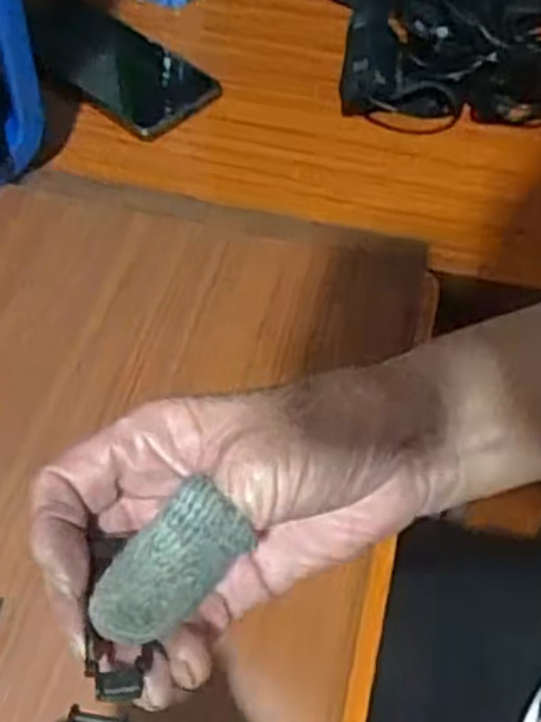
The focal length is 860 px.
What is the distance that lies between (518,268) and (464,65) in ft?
0.477

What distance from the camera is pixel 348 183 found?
55.5 centimetres

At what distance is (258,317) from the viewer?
48.9 cm

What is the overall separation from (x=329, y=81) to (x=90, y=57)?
28.2 centimetres

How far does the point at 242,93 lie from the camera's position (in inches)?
24.20

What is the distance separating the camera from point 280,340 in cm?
48.2

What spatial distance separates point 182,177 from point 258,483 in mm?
352

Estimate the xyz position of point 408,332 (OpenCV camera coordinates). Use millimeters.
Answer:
(79, -17, 501)

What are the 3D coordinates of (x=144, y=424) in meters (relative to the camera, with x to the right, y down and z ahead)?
(-0.040, 0.019, 0.269)

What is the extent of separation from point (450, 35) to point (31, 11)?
413mm

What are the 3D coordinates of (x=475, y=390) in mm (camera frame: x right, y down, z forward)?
(68, 9, 293)

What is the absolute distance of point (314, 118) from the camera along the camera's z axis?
598 millimetres

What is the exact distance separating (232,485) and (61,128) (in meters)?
0.455

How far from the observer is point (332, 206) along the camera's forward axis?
0.541 m

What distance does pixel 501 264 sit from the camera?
0.521m

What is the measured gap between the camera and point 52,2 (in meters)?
0.742

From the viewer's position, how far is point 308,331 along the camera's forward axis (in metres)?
0.488

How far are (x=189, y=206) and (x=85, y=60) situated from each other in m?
0.342
